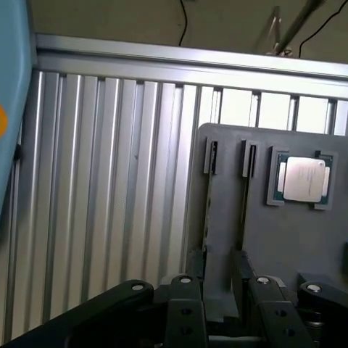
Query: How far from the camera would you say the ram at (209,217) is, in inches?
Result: The camera is 11in from the ram at (209,217).
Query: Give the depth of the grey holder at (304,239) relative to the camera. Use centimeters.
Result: I'd say 28cm.
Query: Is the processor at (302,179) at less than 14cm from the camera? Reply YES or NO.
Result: NO
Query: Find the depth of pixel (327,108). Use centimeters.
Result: Its depth is about 29cm.
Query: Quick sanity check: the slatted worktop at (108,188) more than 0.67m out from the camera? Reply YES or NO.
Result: NO
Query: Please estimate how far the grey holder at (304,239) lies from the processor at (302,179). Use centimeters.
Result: 6cm or so.
